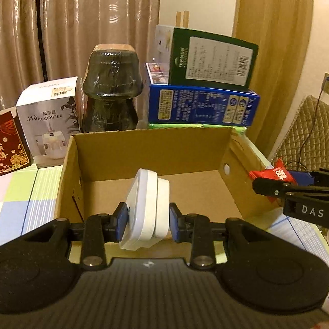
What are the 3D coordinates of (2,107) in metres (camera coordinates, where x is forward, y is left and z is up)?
(0.987, 1.218, 0.427)

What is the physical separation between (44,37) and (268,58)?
51.72 inches

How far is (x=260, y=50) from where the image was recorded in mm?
559

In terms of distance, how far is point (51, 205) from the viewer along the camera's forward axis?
340 mm

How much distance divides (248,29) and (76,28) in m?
1.040

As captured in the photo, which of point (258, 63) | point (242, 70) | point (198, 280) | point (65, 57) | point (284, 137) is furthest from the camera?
point (65, 57)

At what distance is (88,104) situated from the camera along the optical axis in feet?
1.216

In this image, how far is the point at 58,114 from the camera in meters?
0.338

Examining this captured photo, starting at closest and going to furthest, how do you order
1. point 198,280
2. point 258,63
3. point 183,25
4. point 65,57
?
point 198,280
point 258,63
point 183,25
point 65,57

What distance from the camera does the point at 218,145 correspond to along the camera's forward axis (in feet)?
1.360

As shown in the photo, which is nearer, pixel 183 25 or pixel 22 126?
pixel 22 126

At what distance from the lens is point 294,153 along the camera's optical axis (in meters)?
0.788

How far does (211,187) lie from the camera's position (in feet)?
1.423

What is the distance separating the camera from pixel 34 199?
0.340 metres

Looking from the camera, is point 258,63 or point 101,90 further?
point 258,63

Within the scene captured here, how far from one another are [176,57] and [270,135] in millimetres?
826

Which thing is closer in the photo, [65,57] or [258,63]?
[258,63]

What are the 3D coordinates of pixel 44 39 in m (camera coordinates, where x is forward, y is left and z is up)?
(0.856, 0.778, 0.838)

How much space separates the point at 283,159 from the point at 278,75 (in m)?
0.430

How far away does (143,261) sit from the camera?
61 millimetres

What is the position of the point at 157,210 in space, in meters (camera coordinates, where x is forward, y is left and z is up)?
(0.141, 0.005, -0.035)

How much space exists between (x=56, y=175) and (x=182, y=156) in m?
0.301

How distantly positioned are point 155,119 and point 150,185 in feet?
0.988
